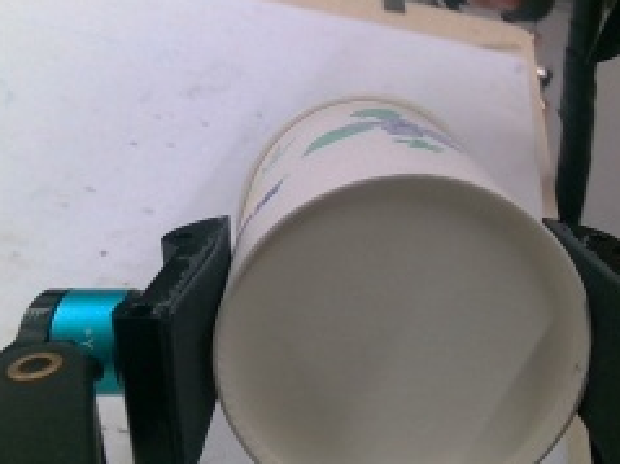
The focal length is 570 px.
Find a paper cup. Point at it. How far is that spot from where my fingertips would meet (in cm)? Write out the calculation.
Where the fingertips would meet: pixel (382, 290), depth ≈ 11.4 cm
Paper cup: pixel (400, 351), depth ≈ 8.2 cm
Forward = object depth - fingertip depth = 8.2 - 11.4 = -3.2 cm
Right of the fingertips ≈ 0.0 cm
Down from the fingertips ≈ 0.7 cm
Distance = √(forward² + right² + down²) = √((-3.2)² + 0.0² + 0.7²) = 3.3 cm
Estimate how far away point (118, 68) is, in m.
0.354
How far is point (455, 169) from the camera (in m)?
0.080
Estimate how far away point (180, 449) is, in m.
0.078
